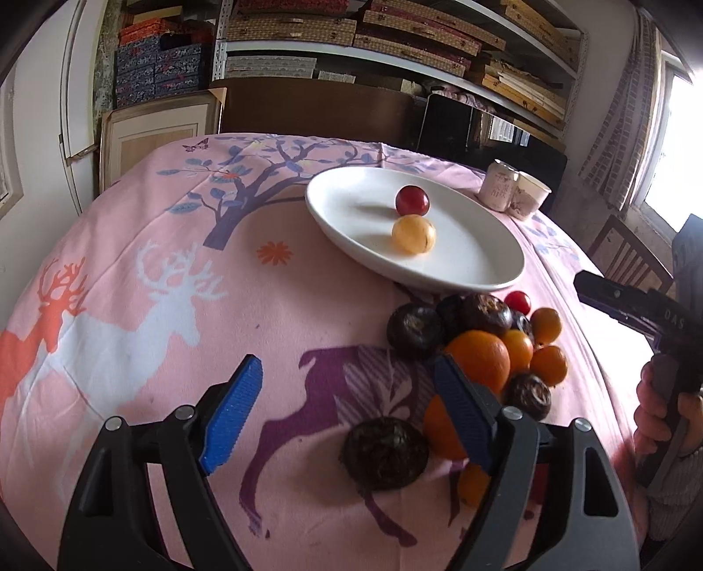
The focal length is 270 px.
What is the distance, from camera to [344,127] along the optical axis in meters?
1.023

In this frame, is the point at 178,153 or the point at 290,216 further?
the point at 178,153

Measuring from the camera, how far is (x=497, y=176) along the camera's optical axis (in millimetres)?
408

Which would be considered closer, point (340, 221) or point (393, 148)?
point (340, 221)

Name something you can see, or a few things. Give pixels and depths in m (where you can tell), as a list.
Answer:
- white plate (462, 272): 0.258 m
- wooden chair (628, 259)
- paper cup (530, 196): 0.401 m
- drink can (499, 185): 0.411 m
- dark red fruit (412, 200): 0.298 m
- pale yellow fruit (413, 234): 0.244 m

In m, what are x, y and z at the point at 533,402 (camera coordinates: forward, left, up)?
(0.144, -0.130, -0.079)

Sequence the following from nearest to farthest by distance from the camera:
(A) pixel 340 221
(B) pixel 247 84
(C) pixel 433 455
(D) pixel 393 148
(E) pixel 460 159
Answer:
(C) pixel 433 455, (A) pixel 340 221, (D) pixel 393 148, (B) pixel 247 84, (E) pixel 460 159

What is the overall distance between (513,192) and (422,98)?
88.0 centimetres

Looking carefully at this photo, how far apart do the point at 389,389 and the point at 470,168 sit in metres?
0.697

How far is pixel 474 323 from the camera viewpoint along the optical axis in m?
0.166

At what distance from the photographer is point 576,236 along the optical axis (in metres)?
1.162

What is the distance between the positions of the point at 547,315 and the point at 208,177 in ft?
1.486

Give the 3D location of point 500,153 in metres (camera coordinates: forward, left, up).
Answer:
(1.063, -0.760, 0.671)

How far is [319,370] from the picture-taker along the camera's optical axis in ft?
0.541

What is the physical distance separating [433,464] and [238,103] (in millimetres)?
1271

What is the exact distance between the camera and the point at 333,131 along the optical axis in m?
1.030

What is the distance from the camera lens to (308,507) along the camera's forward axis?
10.2 centimetres

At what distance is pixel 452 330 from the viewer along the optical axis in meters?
0.186
